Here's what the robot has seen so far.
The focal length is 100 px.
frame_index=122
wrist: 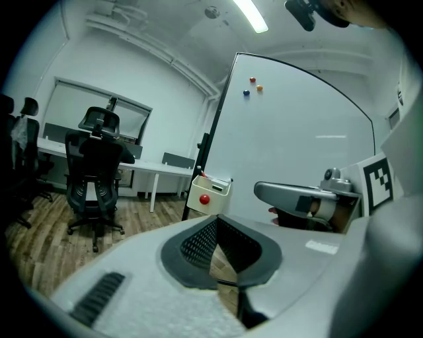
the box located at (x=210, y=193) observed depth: 29.2 cm
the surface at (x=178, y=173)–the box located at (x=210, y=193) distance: 148.8 cm
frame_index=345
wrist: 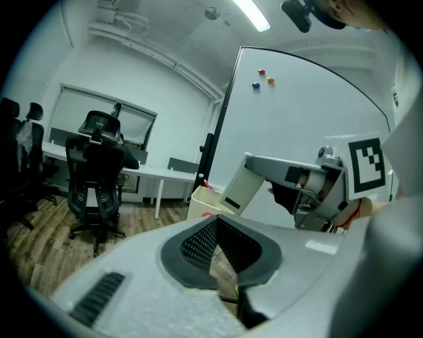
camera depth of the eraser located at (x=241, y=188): 17.1 cm
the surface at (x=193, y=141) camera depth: 234.1 cm
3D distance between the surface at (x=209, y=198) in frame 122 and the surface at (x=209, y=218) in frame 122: 19.5 cm
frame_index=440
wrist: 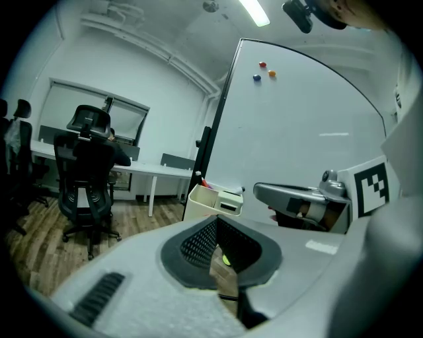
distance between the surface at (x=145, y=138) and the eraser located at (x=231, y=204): 206.5 cm
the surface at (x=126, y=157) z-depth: 101.7 cm
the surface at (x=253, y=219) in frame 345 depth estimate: 27.8 cm
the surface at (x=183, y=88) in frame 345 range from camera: 188.7 cm
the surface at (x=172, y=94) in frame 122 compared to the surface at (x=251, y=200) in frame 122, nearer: the surface at (x=251, y=200) in frame 122
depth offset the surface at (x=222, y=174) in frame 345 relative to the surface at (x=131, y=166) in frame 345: -76.8 cm
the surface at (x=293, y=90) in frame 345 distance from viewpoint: 25.9 cm
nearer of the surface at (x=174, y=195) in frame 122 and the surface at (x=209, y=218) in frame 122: the surface at (x=209, y=218) in frame 122
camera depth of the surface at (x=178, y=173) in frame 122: 165.3 cm
